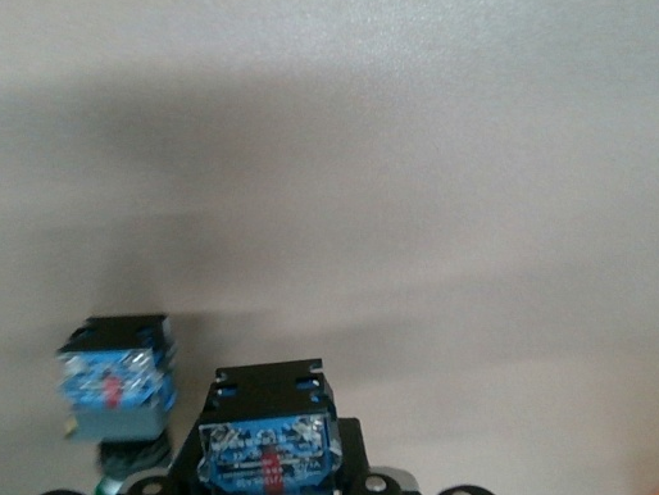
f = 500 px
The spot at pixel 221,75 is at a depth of 6.5 in.
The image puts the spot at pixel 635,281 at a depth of 8.0 in.
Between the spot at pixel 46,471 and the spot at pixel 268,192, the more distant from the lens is the spot at pixel 46,471.
